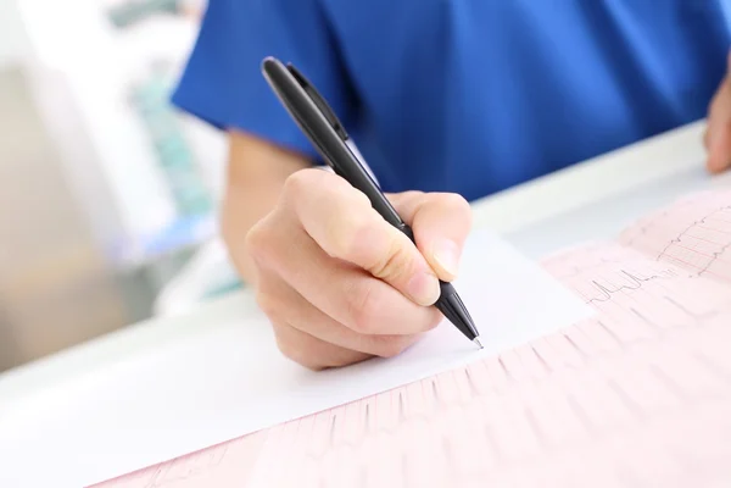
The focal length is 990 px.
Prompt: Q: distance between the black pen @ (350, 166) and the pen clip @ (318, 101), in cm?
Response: Somewhere around 5.5 cm.

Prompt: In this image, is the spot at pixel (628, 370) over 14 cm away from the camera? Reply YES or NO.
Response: YES.

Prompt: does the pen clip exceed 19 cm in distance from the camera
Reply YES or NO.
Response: YES.

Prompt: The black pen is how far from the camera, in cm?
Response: Maybe 35.5 cm.

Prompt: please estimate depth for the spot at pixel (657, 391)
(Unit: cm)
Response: 28.8 cm or so.

